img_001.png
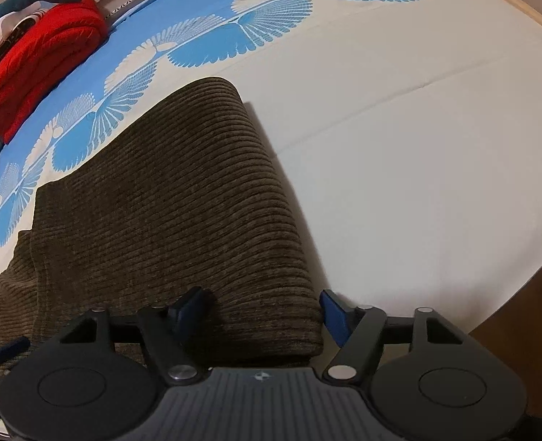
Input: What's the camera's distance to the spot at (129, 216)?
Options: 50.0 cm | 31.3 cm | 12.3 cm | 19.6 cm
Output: 19.6 cm
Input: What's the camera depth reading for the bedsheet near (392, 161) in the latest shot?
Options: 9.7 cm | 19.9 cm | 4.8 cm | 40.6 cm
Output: 19.9 cm
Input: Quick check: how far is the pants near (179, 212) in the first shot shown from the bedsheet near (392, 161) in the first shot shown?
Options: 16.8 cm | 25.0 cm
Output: 16.8 cm
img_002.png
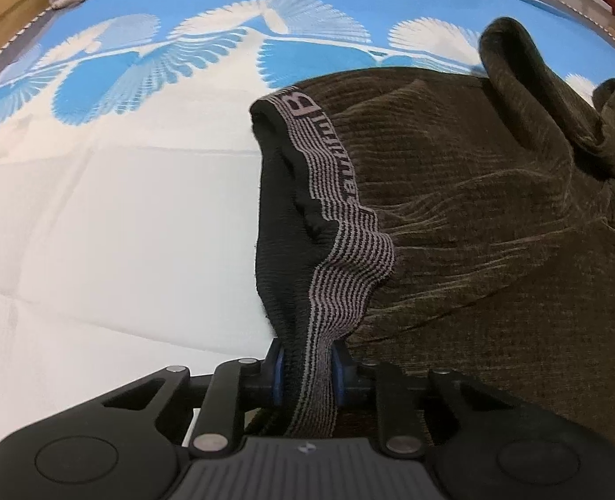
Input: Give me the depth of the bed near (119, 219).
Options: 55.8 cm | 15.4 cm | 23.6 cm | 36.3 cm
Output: 23.6 cm
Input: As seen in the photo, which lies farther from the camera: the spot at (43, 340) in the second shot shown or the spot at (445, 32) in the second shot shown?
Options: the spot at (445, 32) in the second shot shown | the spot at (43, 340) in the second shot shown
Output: the spot at (445, 32) in the second shot shown
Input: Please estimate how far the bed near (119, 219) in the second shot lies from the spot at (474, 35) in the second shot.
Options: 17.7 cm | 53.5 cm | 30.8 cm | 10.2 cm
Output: 53.5 cm
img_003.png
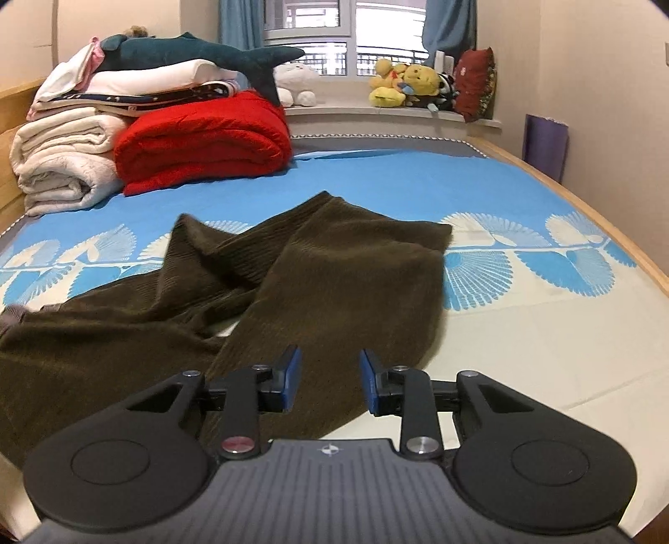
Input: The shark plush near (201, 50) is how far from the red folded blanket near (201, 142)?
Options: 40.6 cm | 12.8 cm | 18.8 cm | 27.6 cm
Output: 40.6 cm
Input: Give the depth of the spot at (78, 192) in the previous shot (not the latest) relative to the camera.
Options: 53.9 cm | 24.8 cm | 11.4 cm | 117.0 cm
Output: 24.8 cm
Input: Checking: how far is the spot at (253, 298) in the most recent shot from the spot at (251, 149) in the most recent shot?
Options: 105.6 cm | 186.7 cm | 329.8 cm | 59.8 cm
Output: 59.8 cm
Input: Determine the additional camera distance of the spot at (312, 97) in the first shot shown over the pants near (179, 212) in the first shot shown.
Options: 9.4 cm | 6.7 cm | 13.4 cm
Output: 6.7 cm
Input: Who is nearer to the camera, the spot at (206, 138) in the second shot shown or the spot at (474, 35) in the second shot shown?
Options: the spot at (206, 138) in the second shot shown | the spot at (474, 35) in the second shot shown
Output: the spot at (206, 138) in the second shot shown
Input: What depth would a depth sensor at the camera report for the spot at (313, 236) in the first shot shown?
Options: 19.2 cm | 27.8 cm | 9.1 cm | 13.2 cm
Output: 19.2 cm
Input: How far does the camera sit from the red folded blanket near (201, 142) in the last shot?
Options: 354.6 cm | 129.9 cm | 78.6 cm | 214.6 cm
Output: 78.6 cm
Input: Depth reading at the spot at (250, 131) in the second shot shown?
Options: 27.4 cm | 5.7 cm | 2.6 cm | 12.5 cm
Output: 27.4 cm
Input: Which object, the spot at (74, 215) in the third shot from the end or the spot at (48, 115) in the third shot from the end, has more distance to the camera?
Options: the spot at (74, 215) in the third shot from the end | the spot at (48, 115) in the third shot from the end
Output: the spot at (48, 115) in the third shot from the end
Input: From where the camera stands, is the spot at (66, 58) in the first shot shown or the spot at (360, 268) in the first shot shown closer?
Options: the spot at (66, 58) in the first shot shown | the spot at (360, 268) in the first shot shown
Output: the spot at (360, 268) in the first shot shown
